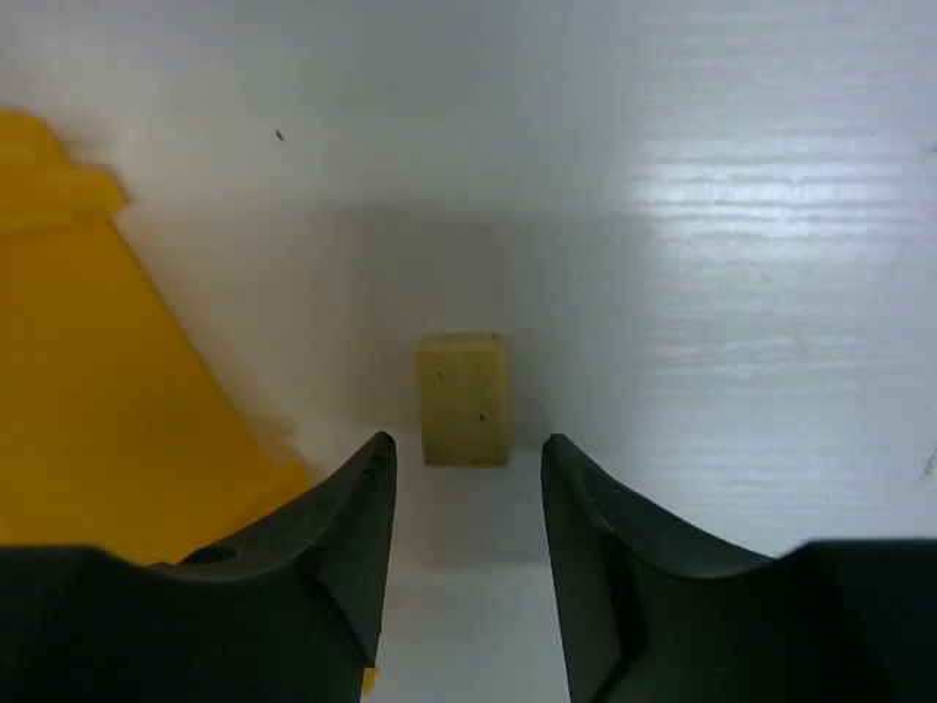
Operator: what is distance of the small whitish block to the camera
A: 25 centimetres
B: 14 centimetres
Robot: B
